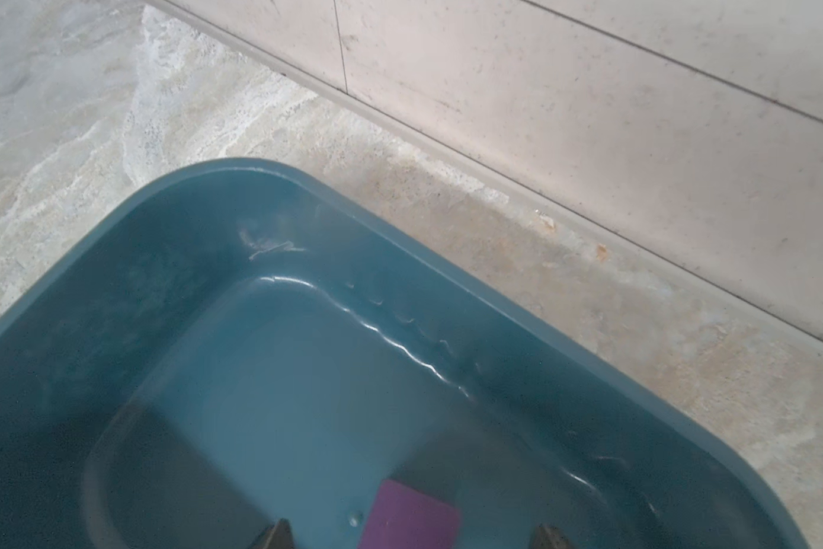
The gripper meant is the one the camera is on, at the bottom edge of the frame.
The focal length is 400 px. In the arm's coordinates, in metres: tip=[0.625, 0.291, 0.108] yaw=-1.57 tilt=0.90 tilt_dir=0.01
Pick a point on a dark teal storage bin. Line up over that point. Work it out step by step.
Dark teal storage bin: at (42, 369)
Spot straight below the gripper: (414, 530)
Offset right in the image ≈ -0.134 m
Offset up in the image ≈ 0.047 m
Image right, in the arm's axes = (cos(yaw), sin(yaw)) = (cos(-1.57), sin(-1.57)) = (0.001, -1.000)
Image up, in the arm's axes = (-sin(yaw), cos(yaw)) = (1.000, 0.001)
Move = offset right · image right + offset up · image up = -0.134 · (0.001, -1.000) + 0.047 · (1.000, 0.001) = (0.047, 0.134) m
Target = tip + move = (0.625, 0.291) + (0.047, 0.134) = (0.672, 0.425) m
Length of the move = √(0.047² + 0.134²) = 0.142 m
Lined up before the move (within 0.02 m)? 0.142 ≥ 0.02, so no
